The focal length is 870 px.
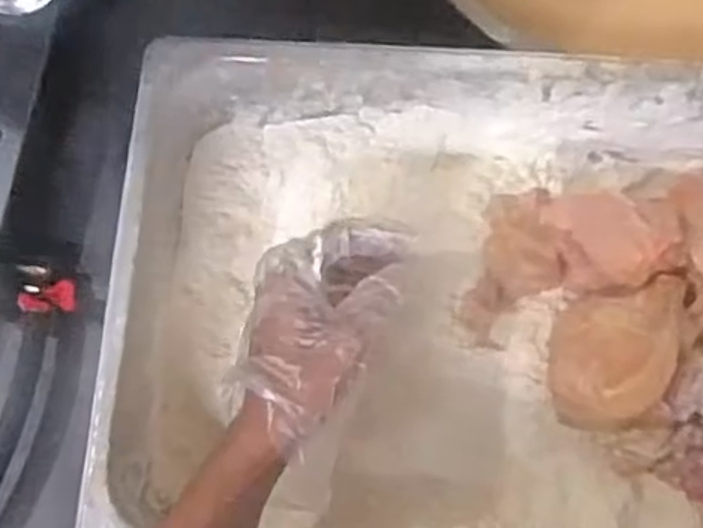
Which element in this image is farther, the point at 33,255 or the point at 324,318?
the point at 33,255

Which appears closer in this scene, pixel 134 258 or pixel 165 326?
pixel 134 258

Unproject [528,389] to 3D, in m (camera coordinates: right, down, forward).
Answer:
(0.110, 0.081, 0.578)

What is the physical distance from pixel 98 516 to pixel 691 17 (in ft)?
1.643

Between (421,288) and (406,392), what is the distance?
7.0 cm

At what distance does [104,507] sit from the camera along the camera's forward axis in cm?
49.7

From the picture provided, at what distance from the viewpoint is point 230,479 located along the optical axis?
46.0 cm

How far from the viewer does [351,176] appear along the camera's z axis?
2.065 ft

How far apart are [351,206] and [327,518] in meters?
0.220

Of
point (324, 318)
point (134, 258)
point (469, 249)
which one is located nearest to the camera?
point (324, 318)

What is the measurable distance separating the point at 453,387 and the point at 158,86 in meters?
0.274

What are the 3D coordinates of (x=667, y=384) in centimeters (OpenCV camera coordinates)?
(18.3, 7.3, 54.7)

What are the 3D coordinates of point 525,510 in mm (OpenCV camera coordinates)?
(115, 168, 603)

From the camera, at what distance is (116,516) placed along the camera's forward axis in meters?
0.500

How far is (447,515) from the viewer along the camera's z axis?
577 millimetres

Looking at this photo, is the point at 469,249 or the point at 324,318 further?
the point at 469,249

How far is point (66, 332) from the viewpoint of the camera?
64.4 cm

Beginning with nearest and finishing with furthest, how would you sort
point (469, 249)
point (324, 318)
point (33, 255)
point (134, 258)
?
point (324, 318) < point (134, 258) < point (469, 249) < point (33, 255)

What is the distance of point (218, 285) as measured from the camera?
624 mm

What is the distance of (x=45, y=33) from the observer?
0.639 meters

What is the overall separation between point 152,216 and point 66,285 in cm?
12.0

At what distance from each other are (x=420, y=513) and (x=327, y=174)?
24.4 cm

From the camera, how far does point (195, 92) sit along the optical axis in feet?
1.898
